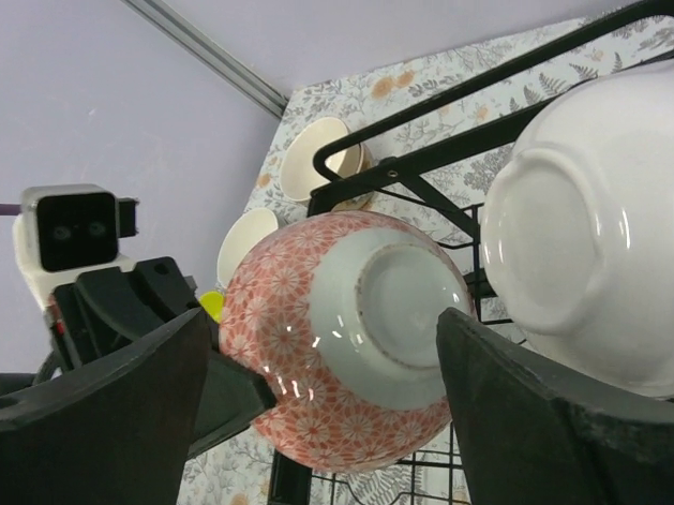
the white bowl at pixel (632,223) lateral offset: 3.1 inches right
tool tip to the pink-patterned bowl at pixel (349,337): 0.5 inches
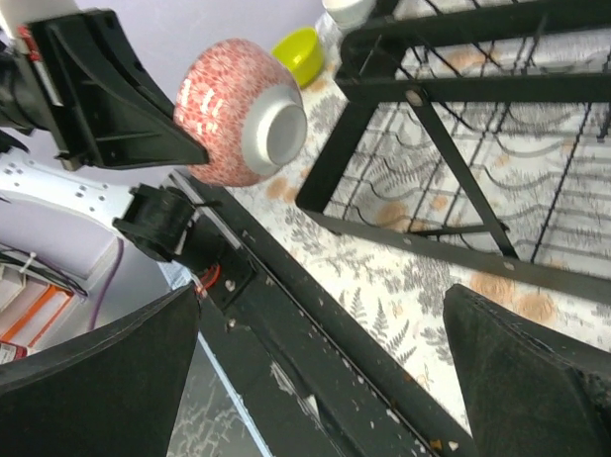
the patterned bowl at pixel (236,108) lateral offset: 2.3 inches left
